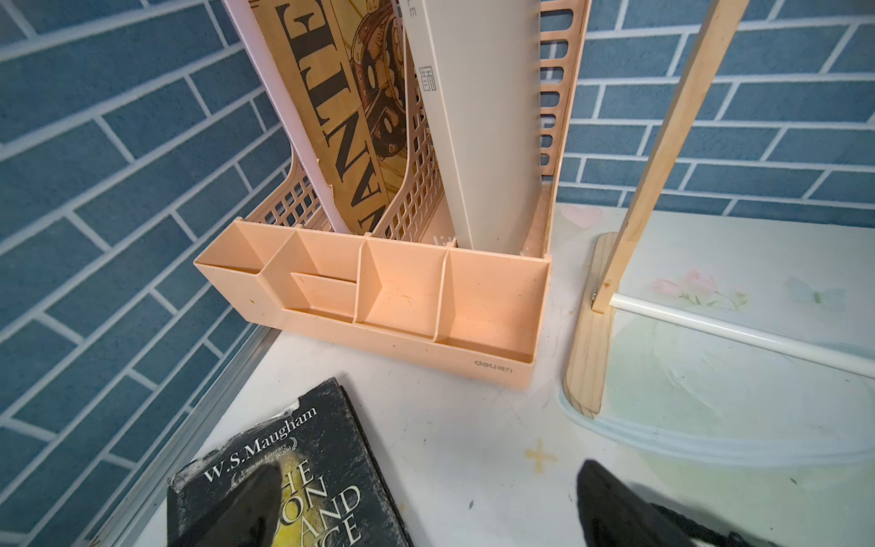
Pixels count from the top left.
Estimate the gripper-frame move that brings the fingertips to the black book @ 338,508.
Left by 66 mm, down by 150 mm and forward by 75 mm.
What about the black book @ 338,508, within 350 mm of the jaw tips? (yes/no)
Yes.
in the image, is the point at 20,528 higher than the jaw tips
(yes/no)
No.
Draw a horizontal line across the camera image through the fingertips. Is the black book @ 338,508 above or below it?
Below.
